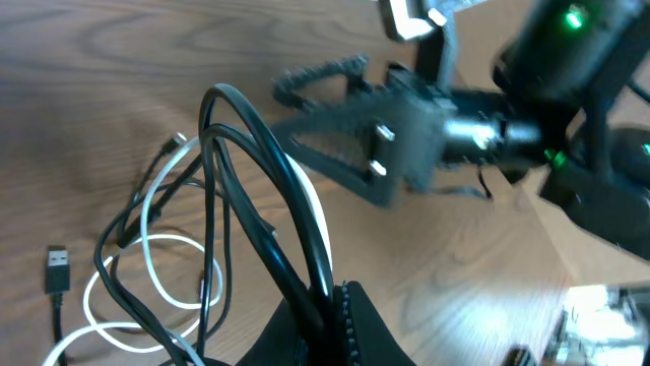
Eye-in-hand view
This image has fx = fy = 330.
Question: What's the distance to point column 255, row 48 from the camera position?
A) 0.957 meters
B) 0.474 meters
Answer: B

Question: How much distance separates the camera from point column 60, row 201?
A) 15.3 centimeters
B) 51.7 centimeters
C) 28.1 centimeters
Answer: C

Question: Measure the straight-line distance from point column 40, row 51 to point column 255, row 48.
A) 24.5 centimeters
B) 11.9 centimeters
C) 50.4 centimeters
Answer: A

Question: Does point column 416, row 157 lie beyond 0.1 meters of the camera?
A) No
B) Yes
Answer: B

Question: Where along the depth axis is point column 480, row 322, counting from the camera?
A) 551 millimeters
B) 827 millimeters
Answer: A

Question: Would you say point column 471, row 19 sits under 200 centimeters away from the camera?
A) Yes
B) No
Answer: A

